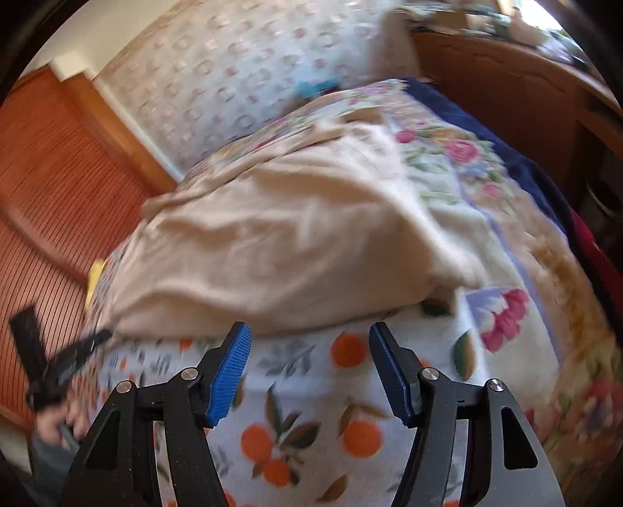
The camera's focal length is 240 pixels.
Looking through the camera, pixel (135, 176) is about one hundred eight centimetres away.
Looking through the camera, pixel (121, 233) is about ninety-four centimetres away.
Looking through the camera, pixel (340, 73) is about one hundred forty-seven centimetres away.
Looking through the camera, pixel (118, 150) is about ninety-five centimetres away.
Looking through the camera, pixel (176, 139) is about one hundred eighty centimetres away.
